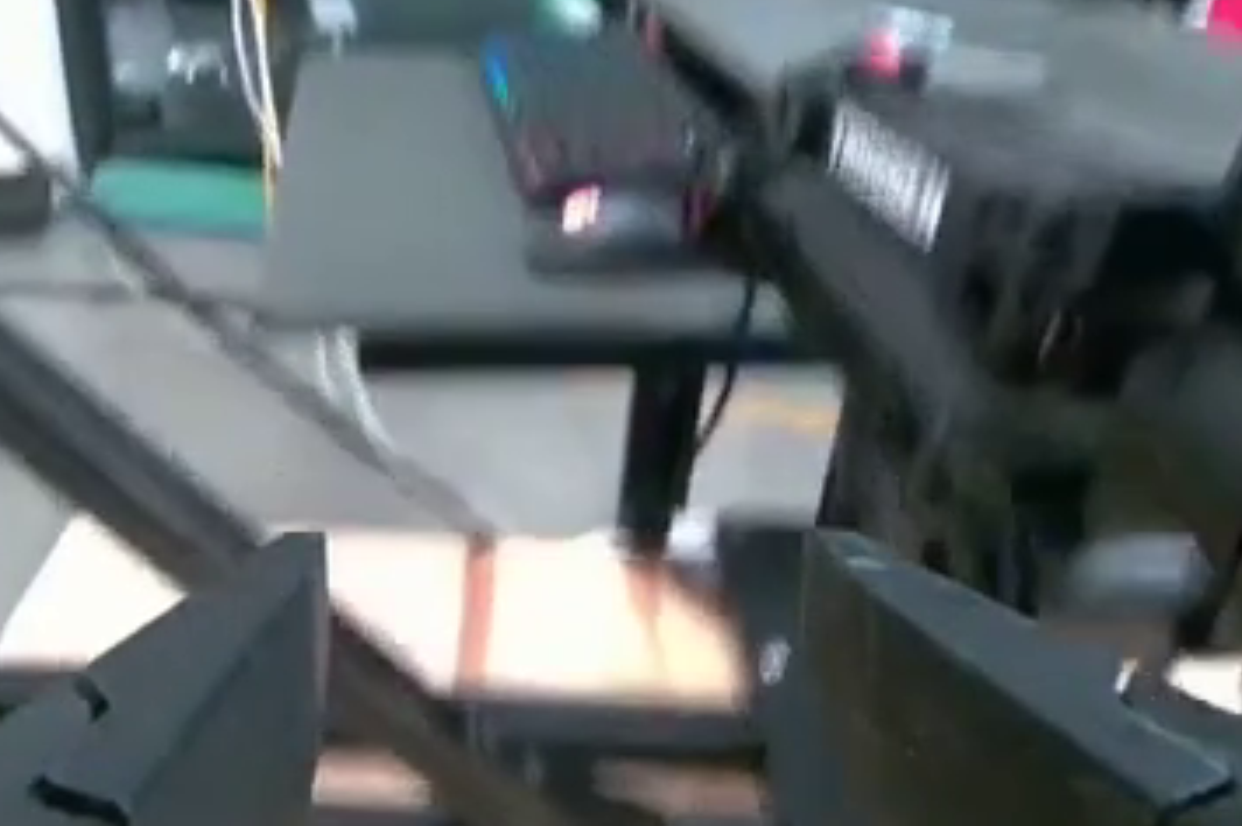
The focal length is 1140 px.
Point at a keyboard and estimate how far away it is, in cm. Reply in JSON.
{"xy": [603, 131], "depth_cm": 77.0}
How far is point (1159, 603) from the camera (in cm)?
29.9
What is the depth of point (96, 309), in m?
2.445
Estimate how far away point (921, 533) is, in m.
0.326
